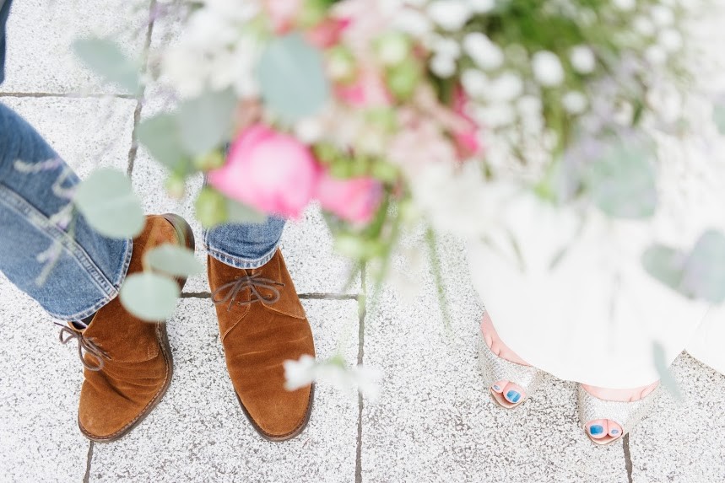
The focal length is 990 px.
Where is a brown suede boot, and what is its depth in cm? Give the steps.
Location: (127, 350)
Opposite edges: (100, 441), (164, 215)
Size in the image = √((164 − 100)² + (441 − 215)²) = 235 px
Physical size ≈ 28.1 cm
Depth = focal length × physical size ÷ size in the image = 990 × 28.1 ÷ 235 = 118.4 cm
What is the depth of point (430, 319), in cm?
124.5
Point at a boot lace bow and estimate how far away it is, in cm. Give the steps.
Location: (253, 287)
Opposite edges: (212, 295), (284, 286)
Size in the image = √((284 − 212)² + (295 − 286)²) = 73 px
Physical size ≈ 8.5 cm
Depth = focal length × physical size ÷ size in the image = 990 × 8.5 ÷ 73 = 115.3 cm
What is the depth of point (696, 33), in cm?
68.7
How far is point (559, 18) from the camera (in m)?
0.67
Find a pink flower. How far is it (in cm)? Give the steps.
Location: (268, 172)
Opposite edges: (211, 171), (316, 185)
Size in the image = √((316 − 211)² + (185 − 171)²) = 106 px
Physical size ≈ 7.1 cm
Depth = focal length × physical size ÷ size in the image = 990 × 7.1 ÷ 106 = 66.3 cm
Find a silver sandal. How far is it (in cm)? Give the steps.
Location: (613, 412)
Opposite edges: (579, 415), (649, 410)
Size in the image = √((649 − 579)² + (415 − 410)²) = 70 px
Physical size ≈ 8.1 cm
Depth = focal length × physical size ÷ size in the image = 990 × 8.1 ÷ 70 = 114.6 cm
